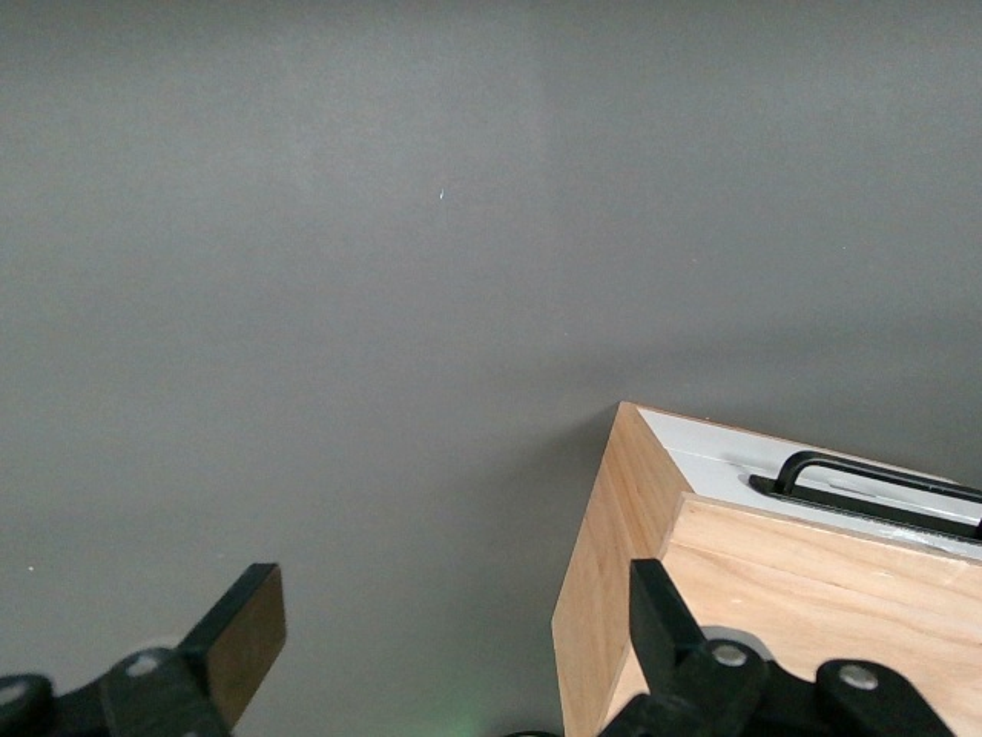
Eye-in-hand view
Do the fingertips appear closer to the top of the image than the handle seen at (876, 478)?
no

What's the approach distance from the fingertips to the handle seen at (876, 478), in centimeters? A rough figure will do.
26 centimeters

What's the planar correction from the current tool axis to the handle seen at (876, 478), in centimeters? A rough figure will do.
28 centimeters to the right, 3 centimeters down

